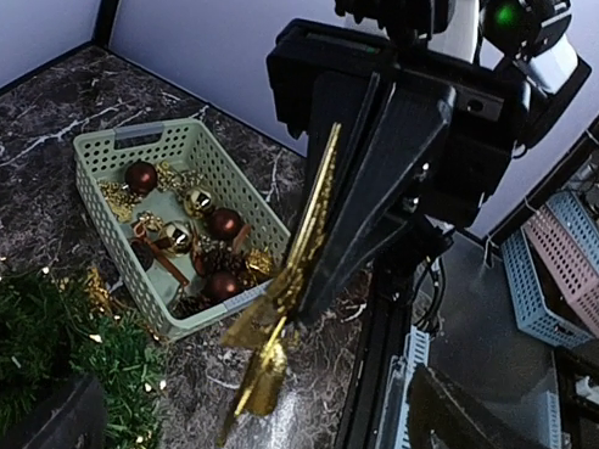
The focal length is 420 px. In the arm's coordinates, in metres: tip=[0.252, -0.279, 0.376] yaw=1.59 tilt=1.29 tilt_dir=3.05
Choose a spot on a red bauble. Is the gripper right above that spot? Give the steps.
Red bauble: at (218, 287)
Going straight down, the gripper lands: below the image
Error right in the image ≈ 0.079 m
Error up in the image ≈ 0.249 m
Image right, in the arm's axes = (cos(yaw), sin(yaw)) = (cos(1.59), sin(1.59)) = (-0.019, 1.000)
Image up, in the arm's axes = (-sin(yaw), cos(yaw)) = (-1.000, -0.019)
Move = error right × image right + error up × image up = 0.079 × (-0.019, 1.000) + 0.249 × (-1.000, -0.019) = (-0.251, 0.074) m
New position = tip + move = (0.252, -0.279) + (-0.251, 0.074) = (0.001, -0.205) m
Distance to move = √((-0.251)² + 0.074²) = 0.262 m
Lined up (within 0.02 m)? 0.262 ≥ 0.02, so no
